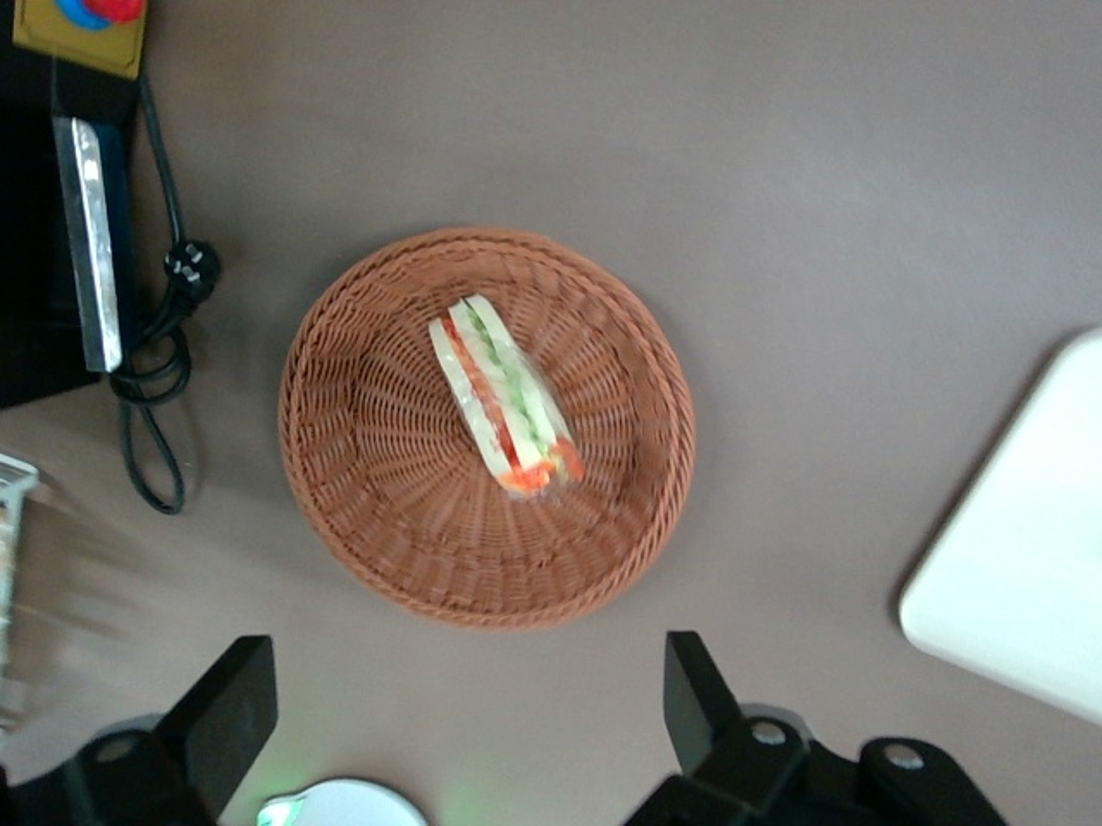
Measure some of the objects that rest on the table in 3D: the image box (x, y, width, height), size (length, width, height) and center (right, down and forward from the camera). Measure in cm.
black power cable: [110, 74, 110, 441]; [30.6, 8.1, 3.2]; [-29.0, -8.1, 50.6] cm

